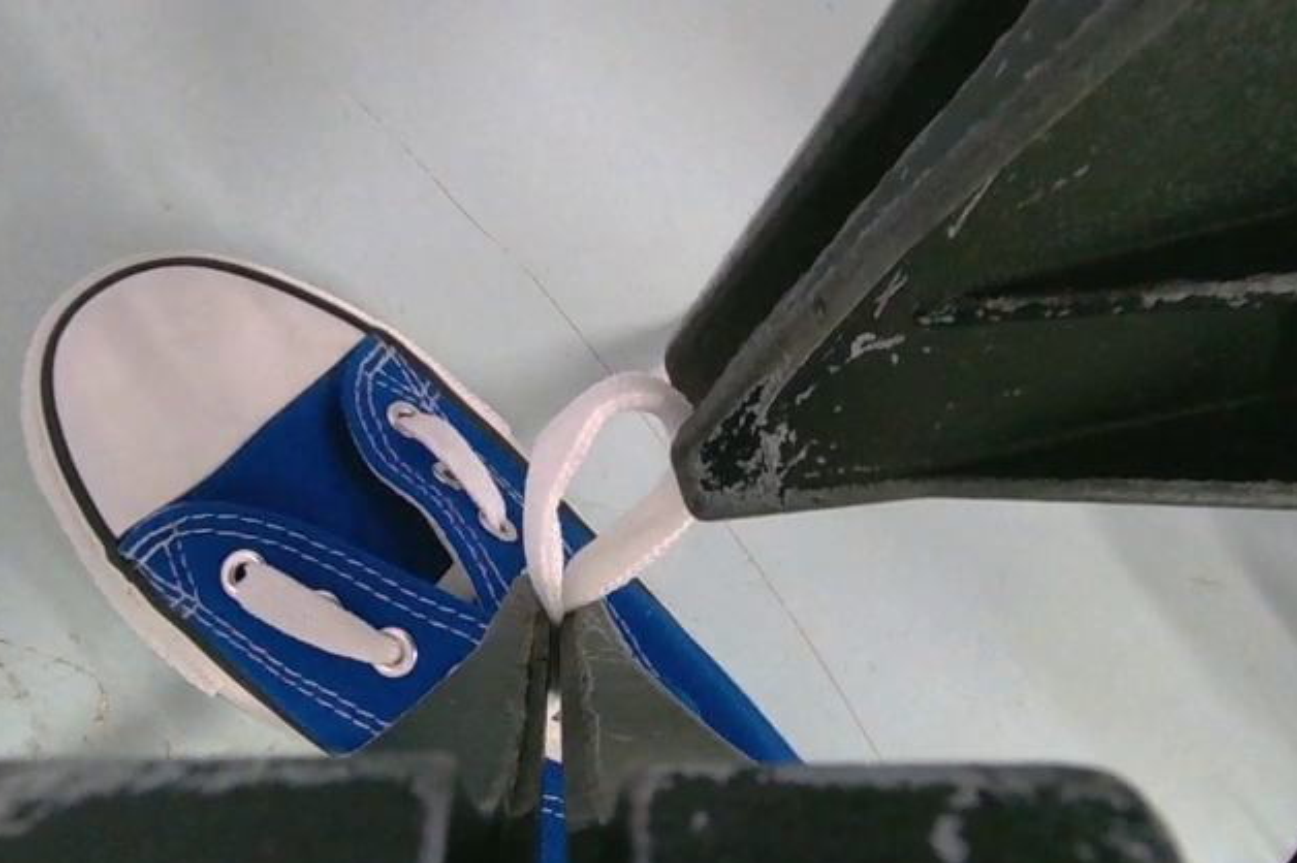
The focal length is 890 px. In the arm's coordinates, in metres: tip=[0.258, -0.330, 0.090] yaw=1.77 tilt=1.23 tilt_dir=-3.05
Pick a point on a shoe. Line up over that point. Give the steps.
Shoe: at (283, 480)
Going straight down, the gripper lands at: (557, 602)
Error right in the image: about -0.047 m
Error up in the image: about 0.030 m
Image right, in the arm's axes = (cos(yaw), sin(yaw)) = (cos(1.77), sin(1.77)) = (-0.198, 0.980)
Image up, in the arm's axes = (-sin(yaw), cos(yaw)) = (-0.980, -0.198)
Move = error right * image right + error up * image up = -0.047 * (-0.198, 0.980) + 0.030 * (-0.980, -0.198) = (-0.020, -0.052) m
Target = tip + move = (0.258, -0.330) + (-0.020, -0.052) = (0.238, -0.382) m
Length of the move = sqrt((-0.020)^2 + (-0.052)^2) = 0.056 m
Lined up before moving (within 0.02 m)? 0.056 >= 0.02, so no
